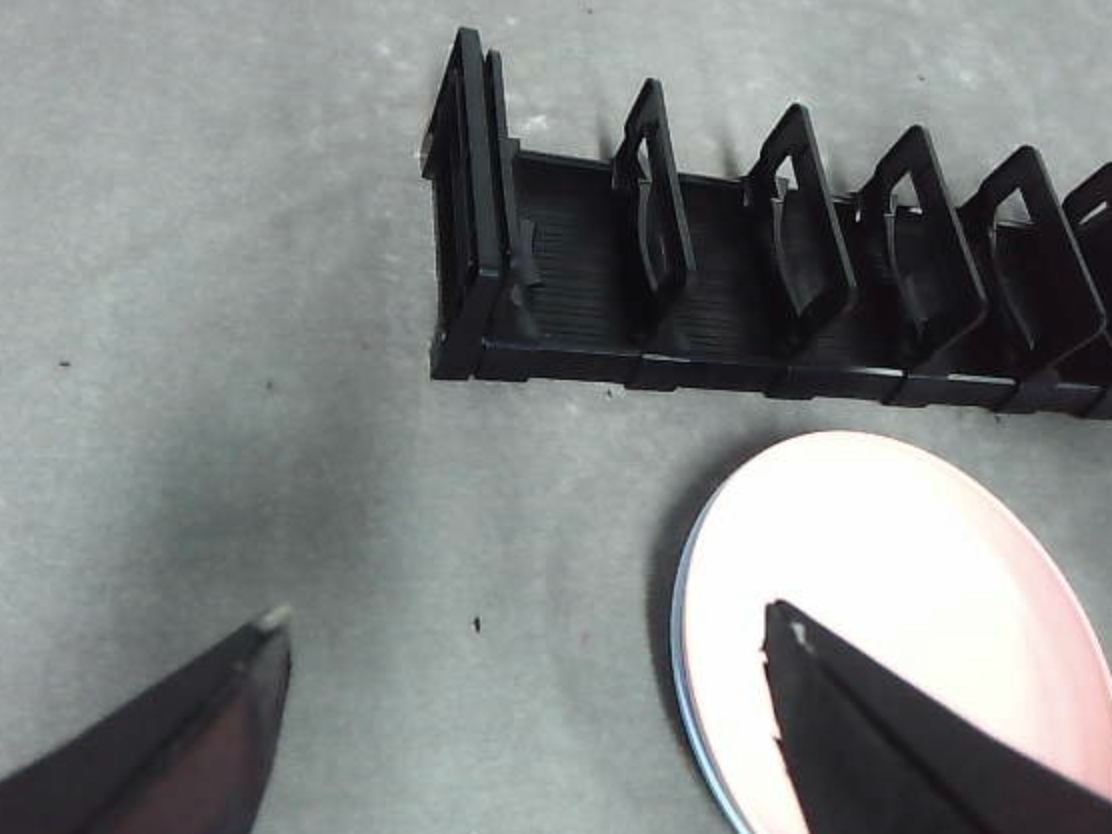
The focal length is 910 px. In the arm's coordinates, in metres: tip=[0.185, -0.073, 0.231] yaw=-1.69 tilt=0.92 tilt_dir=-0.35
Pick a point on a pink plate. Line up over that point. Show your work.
Pink plate: pixel (859, 529)
Spot straight below the gripper: (345, 821)
Gap right in the image ≈ 0.211 m
Gap up in the image ≈ 0.124 m
Image right, in the arm's axes = (cos(yaw), sin(yaw)) = (cos(-1.69), sin(-1.69)) = (-0.119, -0.993)
Image up, in the arm's axes = (-sin(yaw), cos(yaw)) = (0.993, -0.119)
Move = gap right * image right + gap up * image up = 0.211 * (-0.119, -0.993) + 0.124 * (0.993, -0.119) = (0.098, -0.224) m
Goal = tip + move = (0.185, -0.073) + (0.098, -0.224) = (0.283, -0.297) m
Distance to move = sqrt(0.098^2 + (-0.224)^2) = 0.244 m
Already lined up (within 0.02 m)? 0.244 >= 0.02, so no
